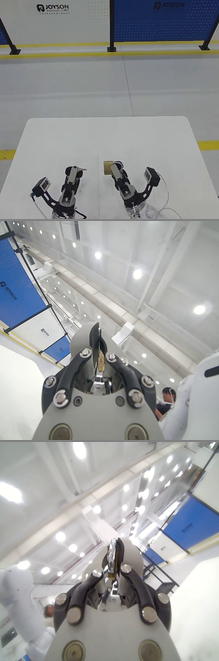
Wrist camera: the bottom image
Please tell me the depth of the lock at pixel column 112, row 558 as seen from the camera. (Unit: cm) It's roughly 9.9 cm from the lens.
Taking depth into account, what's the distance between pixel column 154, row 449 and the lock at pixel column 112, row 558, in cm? Around 375.5 cm.
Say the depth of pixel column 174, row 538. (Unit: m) Looks like 3.077 m.
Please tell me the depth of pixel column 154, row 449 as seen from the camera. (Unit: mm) 2361 mm or so.
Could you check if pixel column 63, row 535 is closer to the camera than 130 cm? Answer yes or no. No.
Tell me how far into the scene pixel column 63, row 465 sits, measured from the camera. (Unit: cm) 164.8 cm from the camera.
